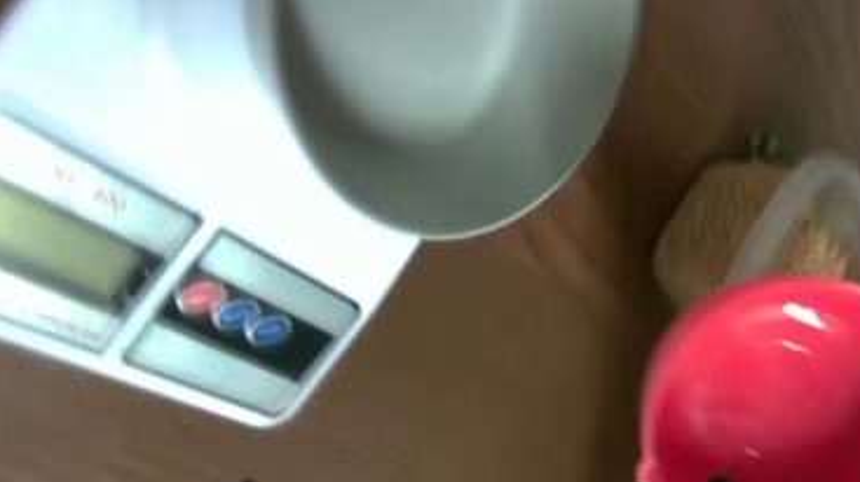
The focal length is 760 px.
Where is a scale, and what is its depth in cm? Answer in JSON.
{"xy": [104, 218], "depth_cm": 22.3}
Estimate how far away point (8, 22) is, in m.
0.191
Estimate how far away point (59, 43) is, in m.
0.197
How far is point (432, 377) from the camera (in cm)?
36.1
